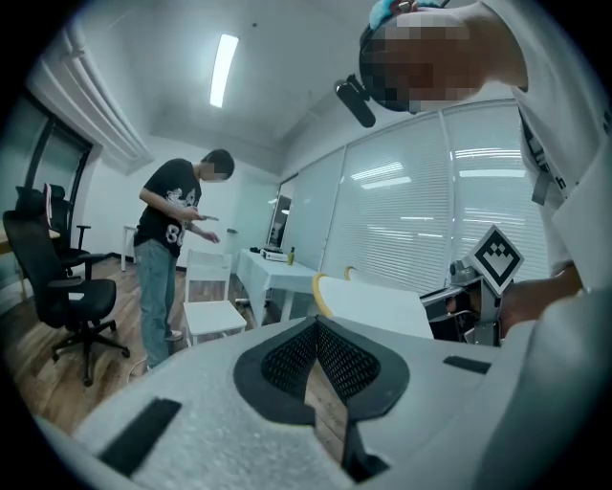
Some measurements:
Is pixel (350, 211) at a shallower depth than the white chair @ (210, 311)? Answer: no
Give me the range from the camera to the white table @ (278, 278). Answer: 1.04 m
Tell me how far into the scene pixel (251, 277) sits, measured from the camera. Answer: 1.29 m
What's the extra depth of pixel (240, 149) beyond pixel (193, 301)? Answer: 1.04 m
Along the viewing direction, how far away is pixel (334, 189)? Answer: 1.55 m
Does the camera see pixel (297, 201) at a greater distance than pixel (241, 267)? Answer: yes
